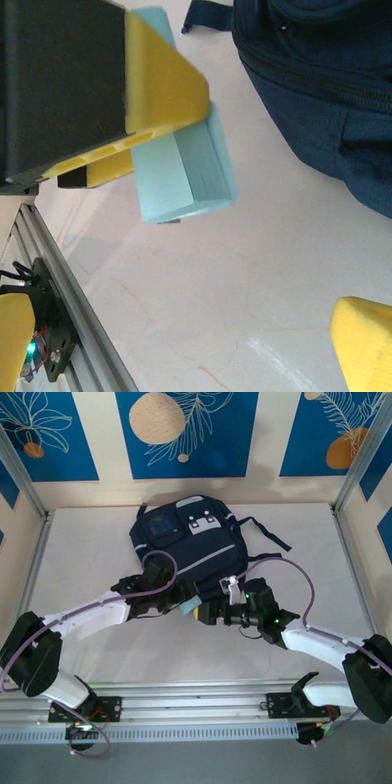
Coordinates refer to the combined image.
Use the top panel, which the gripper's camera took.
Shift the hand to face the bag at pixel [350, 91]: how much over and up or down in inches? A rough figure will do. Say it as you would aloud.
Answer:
Right three inches, up two inches
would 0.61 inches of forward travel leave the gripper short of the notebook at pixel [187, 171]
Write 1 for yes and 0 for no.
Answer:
1
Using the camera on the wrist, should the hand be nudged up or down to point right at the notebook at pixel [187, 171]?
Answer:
Up
